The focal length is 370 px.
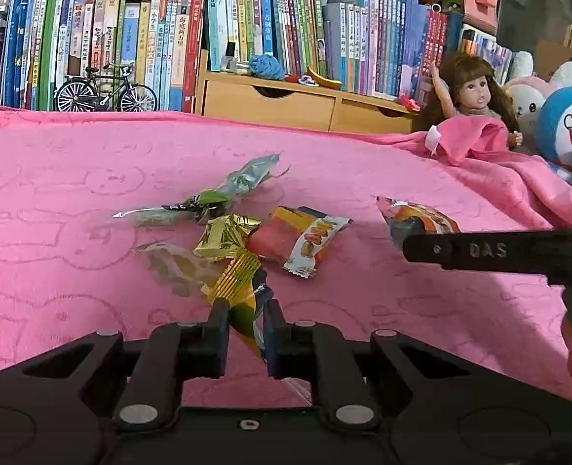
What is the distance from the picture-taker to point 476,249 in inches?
6.33

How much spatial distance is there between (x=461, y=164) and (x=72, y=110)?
25.85 inches

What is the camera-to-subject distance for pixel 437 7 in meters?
0.648

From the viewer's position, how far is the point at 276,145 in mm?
537

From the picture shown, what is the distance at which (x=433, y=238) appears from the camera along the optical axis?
207mm

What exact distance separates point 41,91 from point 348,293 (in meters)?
0.588

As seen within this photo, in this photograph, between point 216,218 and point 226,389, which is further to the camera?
point 216,218

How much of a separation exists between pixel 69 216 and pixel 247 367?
0.191 m

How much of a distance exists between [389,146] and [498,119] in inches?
8.67

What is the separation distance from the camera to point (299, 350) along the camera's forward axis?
0.318 feet

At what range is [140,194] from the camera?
0.313m

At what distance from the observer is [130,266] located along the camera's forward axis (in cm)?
22.4

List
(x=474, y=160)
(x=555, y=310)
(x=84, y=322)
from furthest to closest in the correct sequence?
(x=474, y=160), (x=555, y=310), (x=84, y=322)

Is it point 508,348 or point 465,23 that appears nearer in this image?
point 508,348

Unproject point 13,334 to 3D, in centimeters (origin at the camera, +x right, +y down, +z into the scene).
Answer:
(-14.1, 5.6, 14.9)

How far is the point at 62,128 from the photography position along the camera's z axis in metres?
0.450

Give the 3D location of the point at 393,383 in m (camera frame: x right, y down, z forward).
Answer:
(0.025, 0.035, 0.077)

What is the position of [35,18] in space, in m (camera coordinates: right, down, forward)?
(-0.403, -0.353, 0.423)

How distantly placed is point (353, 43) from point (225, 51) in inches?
9.33

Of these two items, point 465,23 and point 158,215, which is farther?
point 465,23

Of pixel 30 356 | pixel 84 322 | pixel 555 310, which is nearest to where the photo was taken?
pixel 30 356

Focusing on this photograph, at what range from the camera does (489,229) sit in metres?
0.408

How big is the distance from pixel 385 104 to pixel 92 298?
642mm
